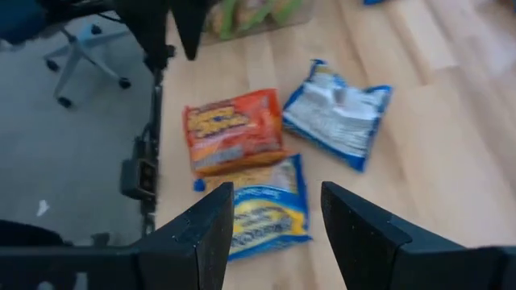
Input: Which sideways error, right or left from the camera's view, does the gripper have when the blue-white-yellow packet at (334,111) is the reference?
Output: left
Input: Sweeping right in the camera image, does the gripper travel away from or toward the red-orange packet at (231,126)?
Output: away from
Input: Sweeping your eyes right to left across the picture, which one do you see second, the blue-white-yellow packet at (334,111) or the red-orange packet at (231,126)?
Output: the red-orange packet
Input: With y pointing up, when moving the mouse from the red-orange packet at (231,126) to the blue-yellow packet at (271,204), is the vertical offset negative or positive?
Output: negative
